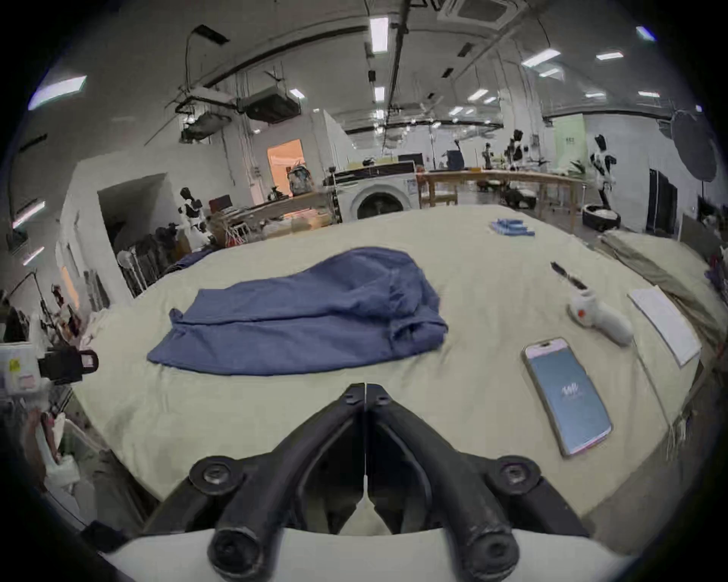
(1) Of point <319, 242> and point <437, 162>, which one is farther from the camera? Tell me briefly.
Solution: Given point <437, 162> and point <319, 242>, the farther one from the lens is point <437, 162>.
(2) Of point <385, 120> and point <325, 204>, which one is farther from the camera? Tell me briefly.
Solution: Given point <325, 204> and point <385, 120>, the farther one from the lens is point <385, 120>.
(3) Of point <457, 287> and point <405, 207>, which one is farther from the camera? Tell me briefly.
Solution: Given point <405, 207> and point <457, 287>, the farther one from the lens is point <405, 207>.
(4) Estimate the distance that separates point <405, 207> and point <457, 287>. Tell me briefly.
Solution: distance from point <405, 207> to point <457, 287> is roughly 1.31 m
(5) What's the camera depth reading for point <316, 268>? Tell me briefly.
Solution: Point <316, 268> is at a depth of 0.52 m.
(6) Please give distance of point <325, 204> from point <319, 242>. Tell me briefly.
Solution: A straight line from point <325, 204> to point <319, 242> would be 1.04 m long.
